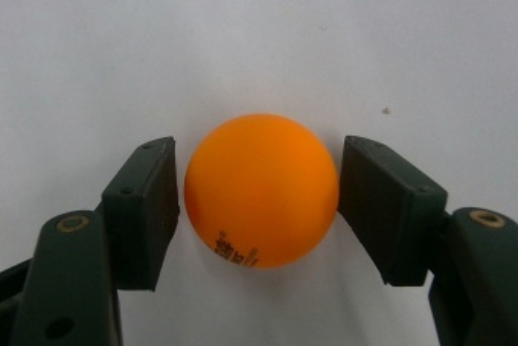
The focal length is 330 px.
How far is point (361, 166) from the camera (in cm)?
8.4
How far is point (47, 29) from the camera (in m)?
0.11
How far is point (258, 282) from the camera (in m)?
0.11
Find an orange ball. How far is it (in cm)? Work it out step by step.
Location: (261, 188)
Edges: (185, 191), (337, 191)
Size in the image = 337 - 185 = 152 px
Actual size ≈ 3.6 cm
Depth = focal length * actual size / size in the image = 330 * 3.6 / 152 = 7.8 cm
